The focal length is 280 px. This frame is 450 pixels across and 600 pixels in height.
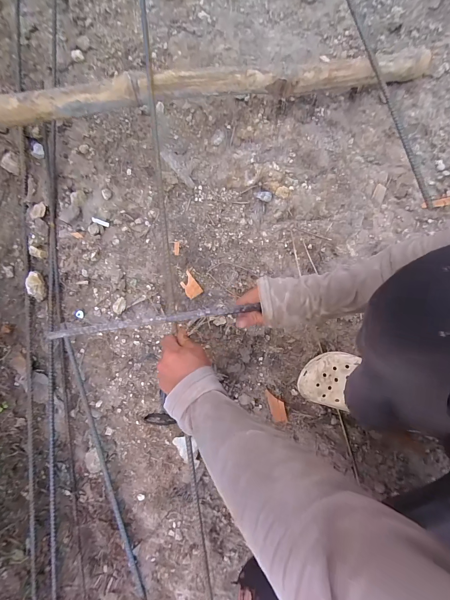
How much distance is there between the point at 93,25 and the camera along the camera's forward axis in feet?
2.107

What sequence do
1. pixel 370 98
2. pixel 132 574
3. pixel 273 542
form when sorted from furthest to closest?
pixel 370 98 > pixel 132 574 > pixel 273 542

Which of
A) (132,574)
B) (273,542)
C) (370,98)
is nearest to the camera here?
(273,542)

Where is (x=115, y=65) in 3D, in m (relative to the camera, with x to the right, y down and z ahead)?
(-0.250, -0.534, 0.633)

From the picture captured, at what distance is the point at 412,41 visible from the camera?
652 mm

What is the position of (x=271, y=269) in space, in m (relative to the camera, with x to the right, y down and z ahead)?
(0.099, -0.066, 0.592)

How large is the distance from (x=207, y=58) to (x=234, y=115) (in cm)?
14.7

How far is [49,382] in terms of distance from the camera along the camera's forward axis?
57.9 centimetres

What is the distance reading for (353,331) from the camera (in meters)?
0.584

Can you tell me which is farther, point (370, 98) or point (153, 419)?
point (370, 98)

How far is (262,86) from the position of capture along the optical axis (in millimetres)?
547

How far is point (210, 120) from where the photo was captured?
627mm

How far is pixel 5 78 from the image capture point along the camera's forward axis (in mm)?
609

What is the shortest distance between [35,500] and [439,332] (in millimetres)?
717

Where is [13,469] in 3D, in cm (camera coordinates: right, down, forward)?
(-42.1, 33.9, 55.3)

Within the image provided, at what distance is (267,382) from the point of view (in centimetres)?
59.4

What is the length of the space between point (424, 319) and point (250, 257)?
1.380 ft

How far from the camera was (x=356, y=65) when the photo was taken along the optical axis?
551 mm

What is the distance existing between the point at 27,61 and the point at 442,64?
0.945 metres

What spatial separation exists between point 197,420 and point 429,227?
63.1 cm

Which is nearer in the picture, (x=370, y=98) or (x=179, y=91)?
(x=179, y=91)

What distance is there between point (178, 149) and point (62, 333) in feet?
1.493
